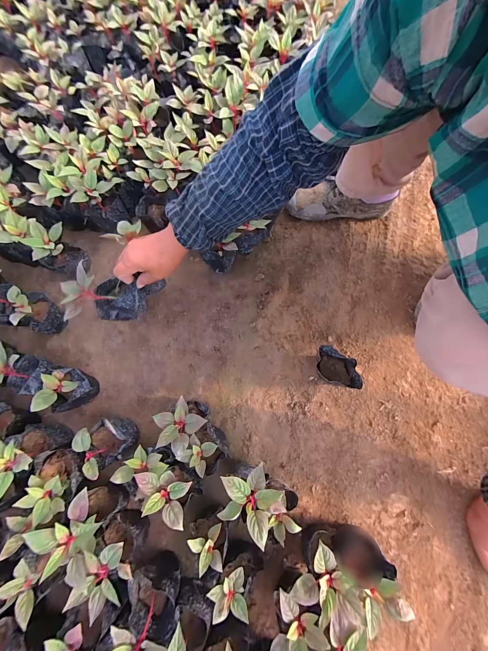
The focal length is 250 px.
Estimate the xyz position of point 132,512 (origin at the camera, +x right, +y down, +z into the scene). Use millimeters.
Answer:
(-203, 340, 448)

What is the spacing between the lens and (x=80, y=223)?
1.982 ft

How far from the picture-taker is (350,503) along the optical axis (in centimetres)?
46.0

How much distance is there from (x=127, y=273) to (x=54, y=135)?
420 mm

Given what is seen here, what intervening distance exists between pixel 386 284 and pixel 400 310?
0.068m

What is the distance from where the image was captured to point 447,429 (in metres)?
0.483

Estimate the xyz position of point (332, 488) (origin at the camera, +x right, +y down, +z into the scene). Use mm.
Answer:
(168, 309, 469)

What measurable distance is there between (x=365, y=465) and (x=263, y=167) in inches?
21.24

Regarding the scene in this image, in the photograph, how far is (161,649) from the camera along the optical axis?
1.045 feet

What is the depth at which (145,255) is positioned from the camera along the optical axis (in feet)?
1.297

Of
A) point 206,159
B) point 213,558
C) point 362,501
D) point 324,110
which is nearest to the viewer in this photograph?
point 324,110

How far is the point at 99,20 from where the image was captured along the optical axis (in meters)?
0.705

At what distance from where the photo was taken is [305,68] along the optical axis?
0.746 feet

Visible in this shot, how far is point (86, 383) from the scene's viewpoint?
0.473m

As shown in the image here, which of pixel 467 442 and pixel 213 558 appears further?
pixel 467 442

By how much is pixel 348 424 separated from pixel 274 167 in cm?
46.6

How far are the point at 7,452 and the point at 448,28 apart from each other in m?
0.638

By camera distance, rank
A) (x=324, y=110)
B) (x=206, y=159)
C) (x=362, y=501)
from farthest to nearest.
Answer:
(x=206, y=159) → (x=362, y=501) → (x=324, y=110)

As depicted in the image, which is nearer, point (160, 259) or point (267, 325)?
point (160, 259)

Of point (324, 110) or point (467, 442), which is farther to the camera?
point (467, 442)

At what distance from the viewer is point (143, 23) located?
666 mm

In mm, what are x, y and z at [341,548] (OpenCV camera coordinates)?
(149, 343, 378)

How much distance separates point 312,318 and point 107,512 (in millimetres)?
526
